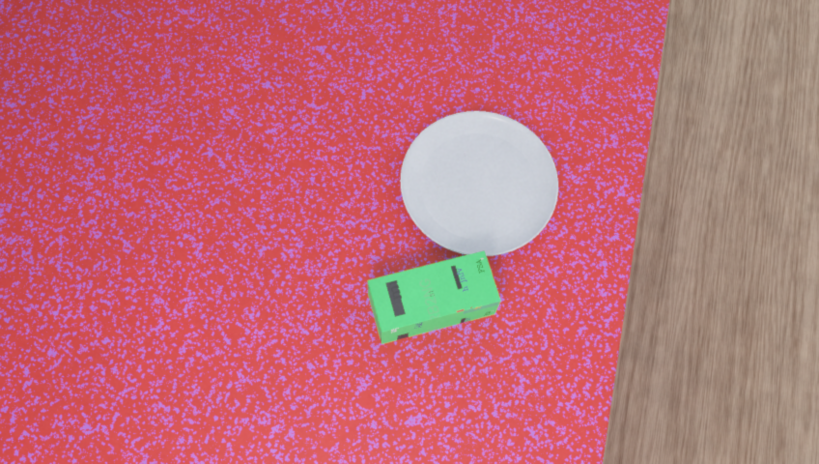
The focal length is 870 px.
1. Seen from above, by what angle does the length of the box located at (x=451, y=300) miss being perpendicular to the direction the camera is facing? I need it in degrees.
16°
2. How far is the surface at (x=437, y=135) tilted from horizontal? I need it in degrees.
24°
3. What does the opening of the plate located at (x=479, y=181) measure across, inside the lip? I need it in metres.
0.16m
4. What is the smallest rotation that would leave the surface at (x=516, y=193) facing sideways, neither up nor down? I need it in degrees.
90°
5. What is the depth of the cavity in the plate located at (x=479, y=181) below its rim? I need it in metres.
0.01m
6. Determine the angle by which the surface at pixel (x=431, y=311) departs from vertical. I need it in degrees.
90°
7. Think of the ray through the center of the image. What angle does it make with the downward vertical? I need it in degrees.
21°
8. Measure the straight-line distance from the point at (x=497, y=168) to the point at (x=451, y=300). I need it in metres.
0.18m
